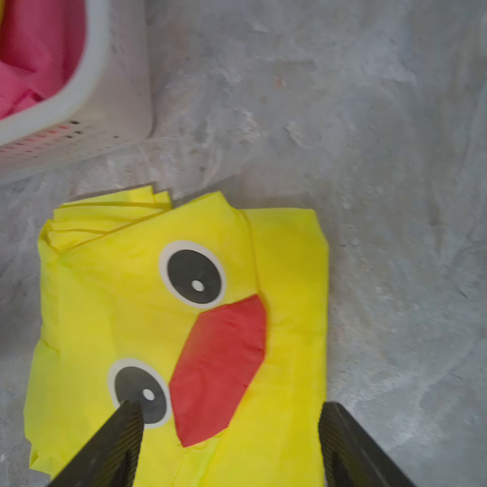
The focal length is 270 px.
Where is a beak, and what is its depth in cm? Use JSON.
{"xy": [223, 350], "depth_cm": 21.3}
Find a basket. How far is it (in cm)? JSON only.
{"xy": [96, 115], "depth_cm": 17.1}
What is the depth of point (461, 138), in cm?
18.2
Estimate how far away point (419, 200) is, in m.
0.187
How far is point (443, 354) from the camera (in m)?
0.177
